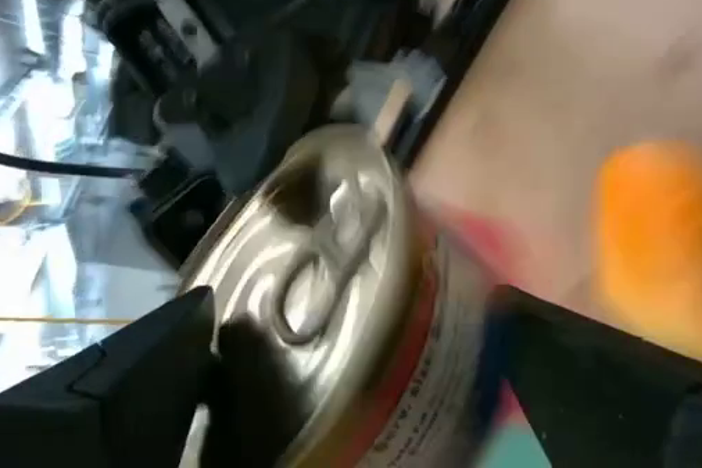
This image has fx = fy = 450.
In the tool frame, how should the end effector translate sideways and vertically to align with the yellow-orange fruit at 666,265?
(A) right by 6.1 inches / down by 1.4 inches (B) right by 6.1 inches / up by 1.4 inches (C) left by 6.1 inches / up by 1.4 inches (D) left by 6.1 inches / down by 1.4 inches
(A)

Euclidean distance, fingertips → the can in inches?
0.8 inches

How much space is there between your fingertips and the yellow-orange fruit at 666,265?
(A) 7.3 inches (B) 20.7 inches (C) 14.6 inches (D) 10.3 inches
(A)

